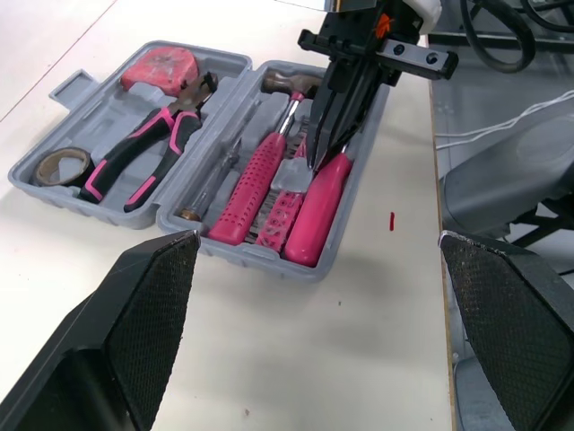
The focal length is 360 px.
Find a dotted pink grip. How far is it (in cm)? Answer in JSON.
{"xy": [259, 176], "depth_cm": 24.9}
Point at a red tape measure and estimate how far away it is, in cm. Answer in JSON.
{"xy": [166, 67], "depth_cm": 32.4}
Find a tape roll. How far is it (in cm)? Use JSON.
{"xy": [56, 166], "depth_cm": 27.0}
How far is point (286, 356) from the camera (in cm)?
19.6
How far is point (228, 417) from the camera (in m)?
0.179
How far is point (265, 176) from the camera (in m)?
0.251
